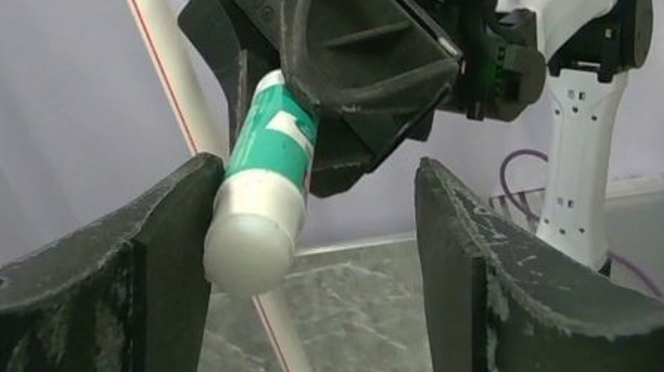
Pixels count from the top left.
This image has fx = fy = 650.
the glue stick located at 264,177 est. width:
0.018 m.
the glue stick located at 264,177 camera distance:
0.130 m.
